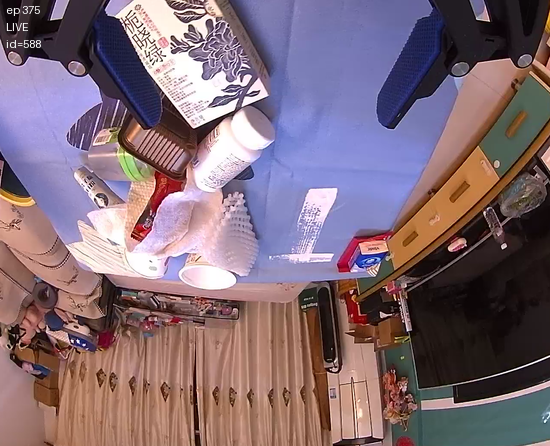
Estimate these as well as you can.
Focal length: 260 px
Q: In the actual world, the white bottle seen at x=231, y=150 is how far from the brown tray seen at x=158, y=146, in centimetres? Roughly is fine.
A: 6 cm
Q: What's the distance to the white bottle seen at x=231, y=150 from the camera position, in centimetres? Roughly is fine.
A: 22 cm
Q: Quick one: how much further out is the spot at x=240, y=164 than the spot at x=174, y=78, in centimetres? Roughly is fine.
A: 6 cm
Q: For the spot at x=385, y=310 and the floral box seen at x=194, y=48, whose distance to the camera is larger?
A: The spot at x=385, y=310
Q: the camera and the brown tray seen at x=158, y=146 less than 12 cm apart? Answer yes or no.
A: No
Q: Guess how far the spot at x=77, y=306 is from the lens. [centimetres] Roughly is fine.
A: 163 cm
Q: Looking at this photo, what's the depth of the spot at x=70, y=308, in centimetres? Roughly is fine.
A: 162 cm
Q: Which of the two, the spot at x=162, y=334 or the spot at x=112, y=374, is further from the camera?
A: The spot at x=162, y=334
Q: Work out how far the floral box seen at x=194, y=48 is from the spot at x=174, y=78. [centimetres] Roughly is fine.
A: 3 cm
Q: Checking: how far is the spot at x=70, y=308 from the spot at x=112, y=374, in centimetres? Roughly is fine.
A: 97 cm
